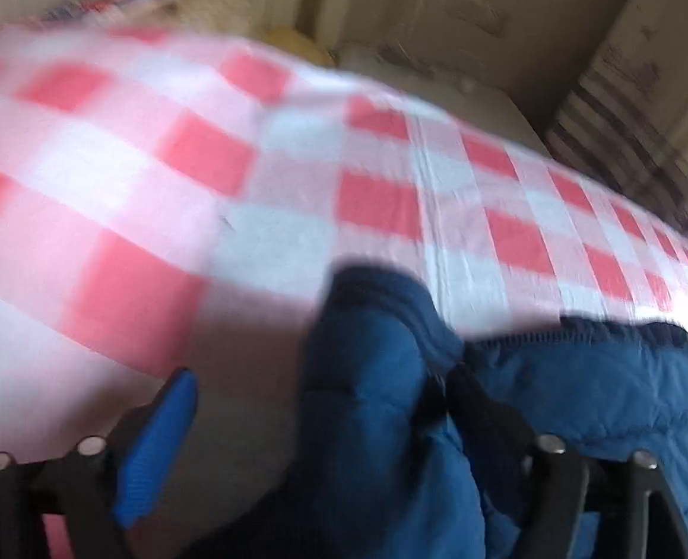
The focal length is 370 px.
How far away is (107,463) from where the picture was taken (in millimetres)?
62

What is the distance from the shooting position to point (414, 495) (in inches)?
3.66

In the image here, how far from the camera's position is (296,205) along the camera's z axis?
0.711 feet

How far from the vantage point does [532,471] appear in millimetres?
68

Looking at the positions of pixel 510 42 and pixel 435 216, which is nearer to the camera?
pixel 435 216

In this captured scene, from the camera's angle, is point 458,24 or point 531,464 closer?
point 531,464

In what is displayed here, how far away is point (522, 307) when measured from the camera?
21.9 centimetres

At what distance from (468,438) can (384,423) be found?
2.6 cm

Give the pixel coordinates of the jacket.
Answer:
(620, 419)

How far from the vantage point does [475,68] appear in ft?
2.83

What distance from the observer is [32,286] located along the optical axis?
0.353 ft

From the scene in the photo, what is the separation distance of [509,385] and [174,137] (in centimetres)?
23.1

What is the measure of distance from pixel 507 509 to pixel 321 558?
4.7cm

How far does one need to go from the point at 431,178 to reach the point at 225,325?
19.2 centimetres

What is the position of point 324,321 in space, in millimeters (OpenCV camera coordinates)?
(-7, 15, 126)

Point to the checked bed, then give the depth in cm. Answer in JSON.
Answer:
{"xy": [264, 241], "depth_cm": 19.5}

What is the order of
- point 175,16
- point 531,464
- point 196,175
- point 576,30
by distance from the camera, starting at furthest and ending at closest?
point 576,30
point 175,16
point 196,175
point 531,464

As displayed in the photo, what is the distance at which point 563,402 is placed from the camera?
160 millimetres

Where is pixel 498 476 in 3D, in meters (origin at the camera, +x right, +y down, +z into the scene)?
(0.038, 0.048, 0.074)
